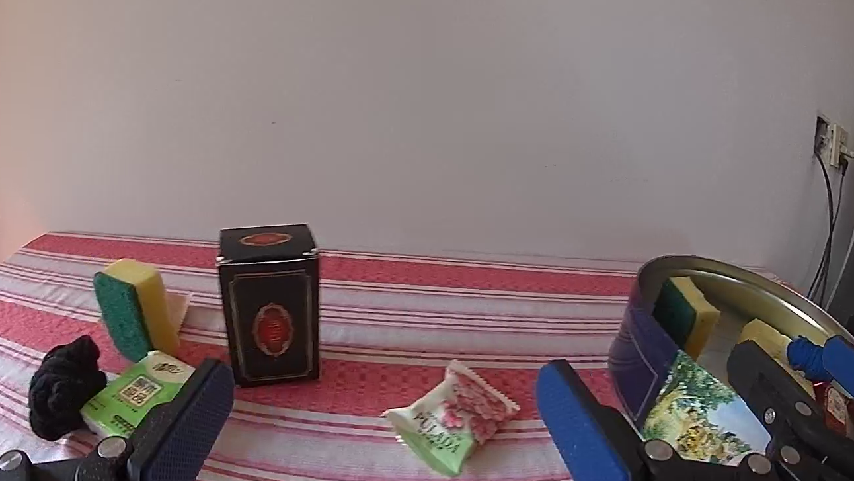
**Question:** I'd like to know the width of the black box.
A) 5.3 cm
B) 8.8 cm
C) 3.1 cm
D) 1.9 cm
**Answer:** A) 5.3 cm

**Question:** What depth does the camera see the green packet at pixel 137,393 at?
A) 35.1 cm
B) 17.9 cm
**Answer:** B) 17.9 cm

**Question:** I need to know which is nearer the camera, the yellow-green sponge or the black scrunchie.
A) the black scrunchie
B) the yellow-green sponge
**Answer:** A) the black scrunchie

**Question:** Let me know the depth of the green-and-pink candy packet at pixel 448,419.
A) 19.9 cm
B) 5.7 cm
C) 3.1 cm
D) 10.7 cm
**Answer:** A) 19.9 cm

